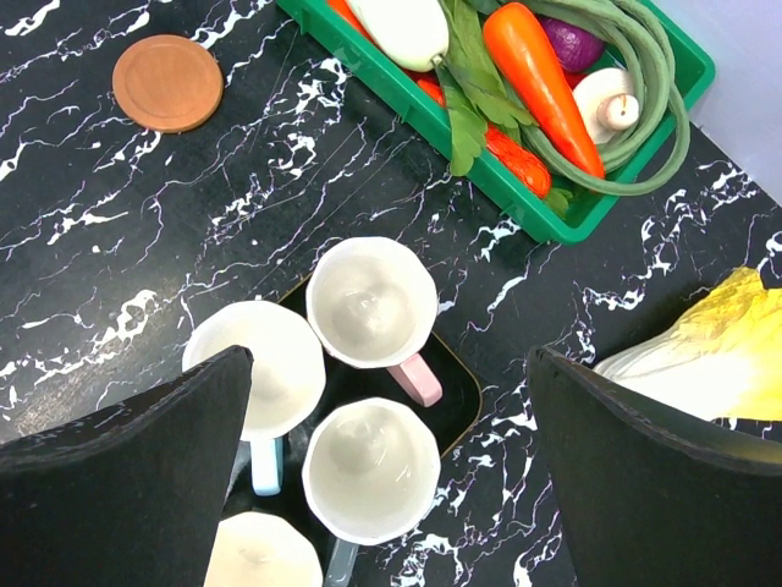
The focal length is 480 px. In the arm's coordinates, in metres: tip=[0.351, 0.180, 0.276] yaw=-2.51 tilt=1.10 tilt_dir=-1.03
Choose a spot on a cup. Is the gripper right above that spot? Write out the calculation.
Cup: at (373, 305)
Spot straight below the gripper: (343, 388)
Gap right in the image: about 0.016 m
Gap up in the image: about 0.056 m
Image right, in the arm's axes = (cos(yaw), sin(yaw)) = (cos(-2.51), sin(-2.51)) = (-0.807, -0.590)
Image up, in the arm's axes = (-sin(yaw), cos(yaw)) = (0.590, -0.807)
Move = gap right * image right + gap up * image up = 0.016 * (-0.807, -0.590) + 0.056 * (0.590, -0.807) = (0.020, -0.055) m
New position = tip + move = (0.351, 0.180) + (0.020, -0.055) = (0.371, 0.125) m
Length of the move = sqrt(0.020^2 + (-0.055)^2) = 0.059 m
Lined up (within 0.02 m)? 0.059 >= 0.02, so no
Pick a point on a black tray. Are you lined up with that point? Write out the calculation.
Black tray: at (452, 416)
Spot straight below the gripper: (343, 388)
Gap right in the image: about 0.093 m
Gap up in the image: about -0.023 m
Image right, in the arm's axes = (cos(yaw), sin(yaw)) = (cos(-2.51), sin(-2.51)) = (-0.807, -0.590)
Image up, in the arm's axes = (-sin(yaw), cos(yaw)) = (0.590, -0.807)
Move = gap right * image right + gap up * image up = 0.093 * (-0.807, -0.590) + (-0.023) * (0.590, -0.807) = (-0.089, -0.036) m
New position = tip + move = (0.351, 0.180) + (-0.089, -0.036) = (0.262, 0.144) m
Length of the move = sqrt((-0.089)^2 + (-0.036)^2) = 0.096 m
Lined up (within 0.02 m)? 0.096 >= 0.02, so no
